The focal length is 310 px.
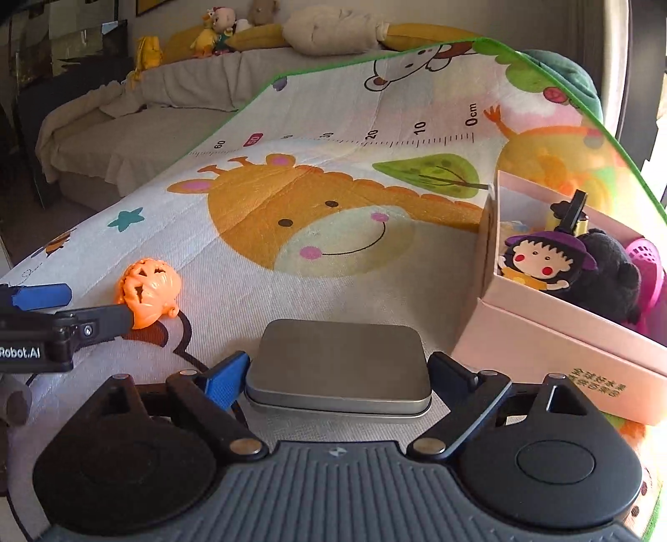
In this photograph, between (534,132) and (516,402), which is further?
(534,132)

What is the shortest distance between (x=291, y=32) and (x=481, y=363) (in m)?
1.22

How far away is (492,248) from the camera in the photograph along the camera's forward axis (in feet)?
0.54

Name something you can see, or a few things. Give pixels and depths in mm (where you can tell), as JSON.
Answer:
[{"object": "magenta plastic mesh basket", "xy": [648, 263]}, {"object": "black plush toy", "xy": [609, 271]}, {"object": "purple witch hat", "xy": [550, 242], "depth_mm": 197}, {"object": "pale pink cardboard box", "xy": [555, 334], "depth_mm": 132}]

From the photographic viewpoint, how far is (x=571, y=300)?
0.16 m

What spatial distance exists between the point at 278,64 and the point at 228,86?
0.30 meters

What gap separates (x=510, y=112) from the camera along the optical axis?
37.2cm

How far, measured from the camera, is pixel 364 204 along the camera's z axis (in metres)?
0.33

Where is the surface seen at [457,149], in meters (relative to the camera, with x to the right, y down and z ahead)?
(0.190, -0.209, 0.436)

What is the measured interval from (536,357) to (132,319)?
0.24m

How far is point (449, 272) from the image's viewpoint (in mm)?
245

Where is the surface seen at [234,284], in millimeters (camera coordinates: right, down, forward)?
(-76, 2, 222)

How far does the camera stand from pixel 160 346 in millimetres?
174

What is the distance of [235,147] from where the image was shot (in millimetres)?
665

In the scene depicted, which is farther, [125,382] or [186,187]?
[186,187]

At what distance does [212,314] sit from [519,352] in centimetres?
19.4

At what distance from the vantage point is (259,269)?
23.7 cm

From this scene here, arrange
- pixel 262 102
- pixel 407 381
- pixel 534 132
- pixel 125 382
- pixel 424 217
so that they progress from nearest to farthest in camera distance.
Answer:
pixel 125 382
pixel 407 381
pixel 424 217
pixel 534 132
pixel 262 102
